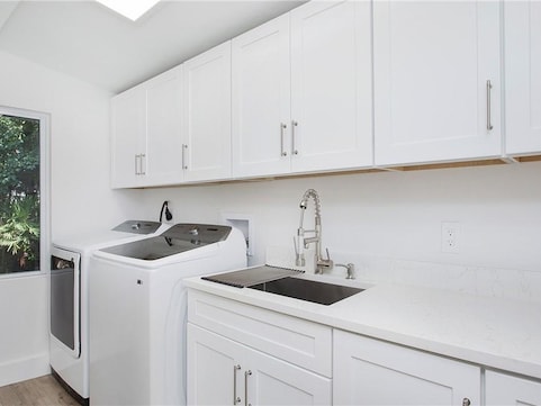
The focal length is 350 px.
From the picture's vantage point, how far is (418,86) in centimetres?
128

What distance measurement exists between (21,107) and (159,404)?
235 cm

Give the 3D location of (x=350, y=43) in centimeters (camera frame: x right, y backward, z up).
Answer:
(33, -145, 66)

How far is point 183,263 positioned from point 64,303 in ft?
3.94

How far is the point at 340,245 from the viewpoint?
1.85 meters

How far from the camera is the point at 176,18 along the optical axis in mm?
2025

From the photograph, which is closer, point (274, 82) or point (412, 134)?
point (412, 134)

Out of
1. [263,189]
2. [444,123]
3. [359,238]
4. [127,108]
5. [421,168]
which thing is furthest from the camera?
[127,108]

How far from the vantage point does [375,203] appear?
1731mm

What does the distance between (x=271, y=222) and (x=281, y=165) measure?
0.56m

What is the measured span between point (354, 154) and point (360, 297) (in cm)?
57

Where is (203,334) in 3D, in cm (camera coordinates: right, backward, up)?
(-32, -166, -62)

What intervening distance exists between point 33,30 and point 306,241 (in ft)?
7.27

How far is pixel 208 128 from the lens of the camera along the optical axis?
2095 mm

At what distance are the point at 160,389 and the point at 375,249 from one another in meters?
1.27

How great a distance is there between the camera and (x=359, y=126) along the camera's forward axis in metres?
1.43

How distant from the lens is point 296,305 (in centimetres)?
130

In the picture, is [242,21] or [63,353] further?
[63,353]

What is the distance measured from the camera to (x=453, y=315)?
1165 mm

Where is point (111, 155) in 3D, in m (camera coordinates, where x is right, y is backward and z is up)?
(-1.35, -3.01, 0.40)

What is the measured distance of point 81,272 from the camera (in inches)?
88.4

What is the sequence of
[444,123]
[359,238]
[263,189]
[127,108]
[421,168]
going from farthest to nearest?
[127,108] > [263,189] > [359,238] > [421,168] > [444,123]

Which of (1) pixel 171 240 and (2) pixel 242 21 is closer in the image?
(2) pixel 242 21
